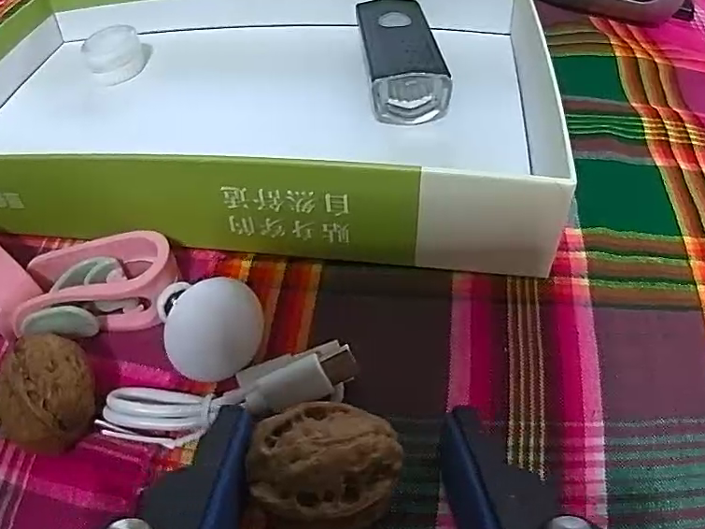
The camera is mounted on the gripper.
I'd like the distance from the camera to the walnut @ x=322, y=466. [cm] 10.2 cm
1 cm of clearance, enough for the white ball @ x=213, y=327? No
